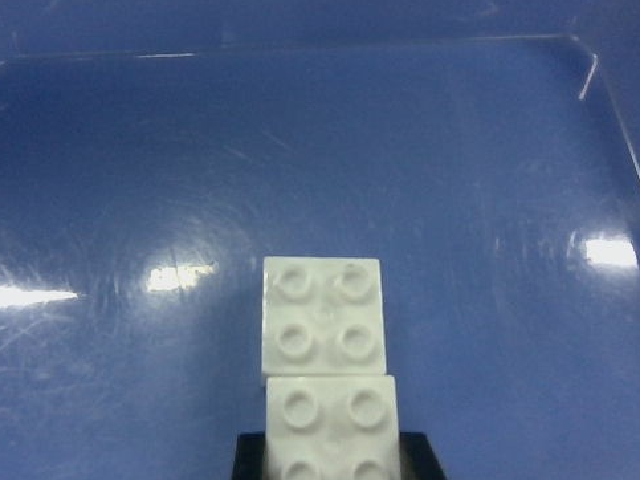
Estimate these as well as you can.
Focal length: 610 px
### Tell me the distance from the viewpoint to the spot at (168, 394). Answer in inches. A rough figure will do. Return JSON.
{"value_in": 7}

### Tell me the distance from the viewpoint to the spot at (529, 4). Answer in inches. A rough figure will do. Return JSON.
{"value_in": 9}

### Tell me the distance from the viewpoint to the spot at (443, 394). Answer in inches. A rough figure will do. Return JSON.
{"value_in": 7}

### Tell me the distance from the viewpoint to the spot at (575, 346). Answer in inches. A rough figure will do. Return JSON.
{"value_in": 7}

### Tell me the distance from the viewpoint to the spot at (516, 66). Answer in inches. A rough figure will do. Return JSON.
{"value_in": 9}

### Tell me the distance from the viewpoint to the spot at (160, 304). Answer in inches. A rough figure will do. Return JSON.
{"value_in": 7}

